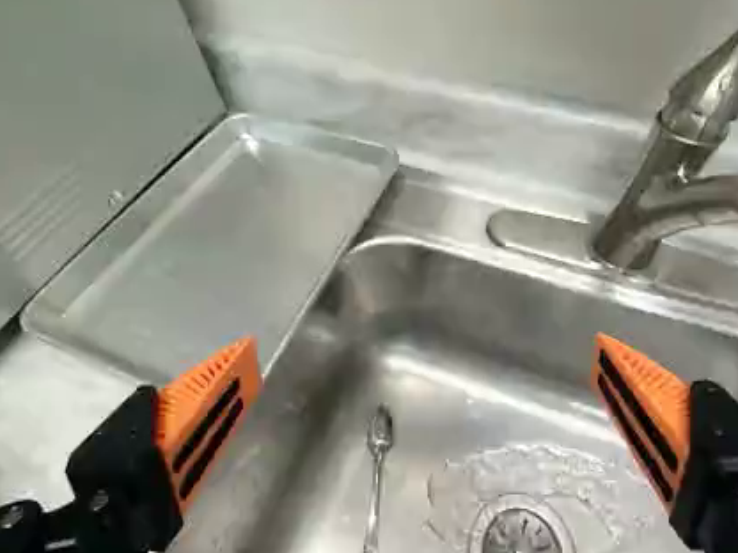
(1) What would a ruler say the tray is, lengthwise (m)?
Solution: 0.314
